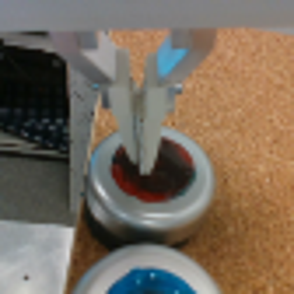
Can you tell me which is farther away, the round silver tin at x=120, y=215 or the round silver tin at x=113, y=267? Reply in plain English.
The round silver tin at x=120, y=215 is the more distant one.

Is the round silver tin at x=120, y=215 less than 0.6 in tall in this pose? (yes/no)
no

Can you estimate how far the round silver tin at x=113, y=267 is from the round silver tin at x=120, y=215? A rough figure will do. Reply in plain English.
The distance is about 1 in.

